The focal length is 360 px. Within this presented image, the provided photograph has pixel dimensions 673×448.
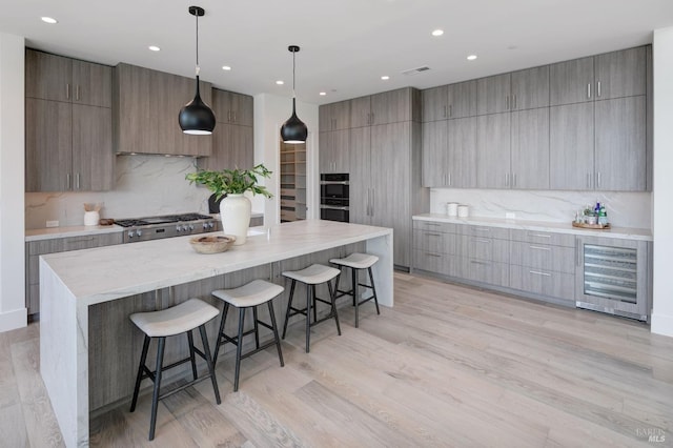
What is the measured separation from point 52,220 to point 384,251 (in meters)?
3.81

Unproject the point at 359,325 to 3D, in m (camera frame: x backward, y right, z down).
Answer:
(-3.54, 0.22, 0.99)

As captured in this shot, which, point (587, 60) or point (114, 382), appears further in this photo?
point (587, 60)

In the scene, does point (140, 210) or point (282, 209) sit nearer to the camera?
point (140, 210)

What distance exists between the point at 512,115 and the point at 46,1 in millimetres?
4778

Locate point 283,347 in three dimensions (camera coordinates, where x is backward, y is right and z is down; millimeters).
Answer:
(-3066, -447, 1040)

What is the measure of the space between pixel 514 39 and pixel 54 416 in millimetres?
4683

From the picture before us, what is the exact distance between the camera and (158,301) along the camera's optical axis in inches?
93.5

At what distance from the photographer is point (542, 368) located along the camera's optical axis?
9.01ft

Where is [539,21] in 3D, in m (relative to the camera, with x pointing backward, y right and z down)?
(-3.12, 1.74, -1.74)

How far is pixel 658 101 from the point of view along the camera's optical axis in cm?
326

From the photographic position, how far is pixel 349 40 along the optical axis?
3533 millimetres

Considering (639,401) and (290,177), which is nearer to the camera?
(639,401)

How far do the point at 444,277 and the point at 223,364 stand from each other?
3.38m

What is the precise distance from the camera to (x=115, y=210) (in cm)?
462

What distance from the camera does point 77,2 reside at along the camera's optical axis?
2.77 m

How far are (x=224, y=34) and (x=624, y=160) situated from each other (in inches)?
166

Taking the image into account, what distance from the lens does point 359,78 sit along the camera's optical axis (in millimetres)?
4828

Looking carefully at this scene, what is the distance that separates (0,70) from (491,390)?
4.88 m

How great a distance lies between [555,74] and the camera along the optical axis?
4.21 m

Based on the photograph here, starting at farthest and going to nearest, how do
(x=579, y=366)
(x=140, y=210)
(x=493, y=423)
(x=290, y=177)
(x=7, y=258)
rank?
(x=290, y=177) → (x=140, y=210) → (x=7, y=258) → (x=579, y=366) → (x=493, y=423)

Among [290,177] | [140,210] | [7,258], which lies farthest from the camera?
[290,177]

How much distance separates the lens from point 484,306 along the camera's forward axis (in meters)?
4.09
